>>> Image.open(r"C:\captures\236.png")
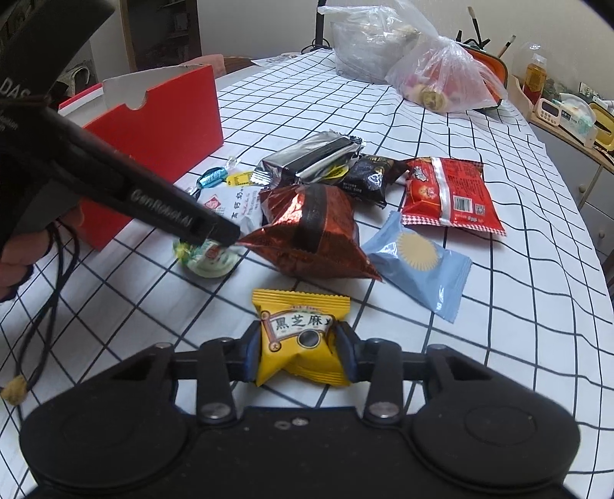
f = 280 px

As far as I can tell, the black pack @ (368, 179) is 0.235 m from the camera.
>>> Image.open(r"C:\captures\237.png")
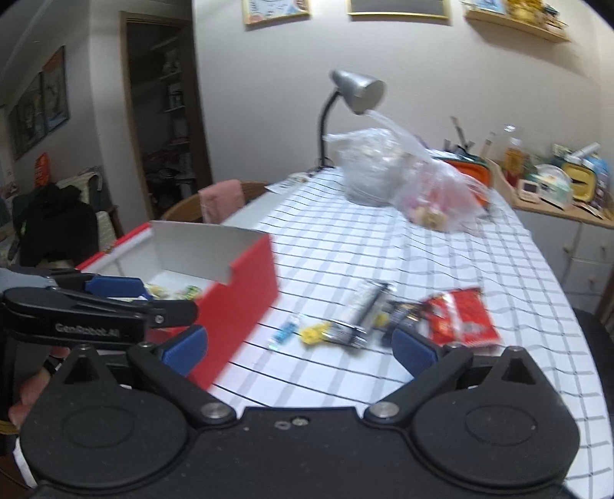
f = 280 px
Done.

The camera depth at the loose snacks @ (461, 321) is 0.320 m.
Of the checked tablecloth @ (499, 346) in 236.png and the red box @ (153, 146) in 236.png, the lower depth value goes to the checked tablecloth.
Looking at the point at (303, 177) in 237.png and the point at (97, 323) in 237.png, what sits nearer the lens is the point at (97, 323) in 237.png.
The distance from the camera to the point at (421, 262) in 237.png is 0.484 m.
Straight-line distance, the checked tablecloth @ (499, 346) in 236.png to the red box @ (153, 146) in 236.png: 0.336 m.
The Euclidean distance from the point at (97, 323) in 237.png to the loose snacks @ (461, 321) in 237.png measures 0.373 m.
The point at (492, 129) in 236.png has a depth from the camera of 0.423 m.
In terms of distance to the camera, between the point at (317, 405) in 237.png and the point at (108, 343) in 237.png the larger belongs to the point at (317, 405) in 237.png.
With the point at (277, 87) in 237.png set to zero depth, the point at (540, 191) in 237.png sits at -0.392 m.
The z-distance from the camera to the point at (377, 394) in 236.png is 0.063 m.
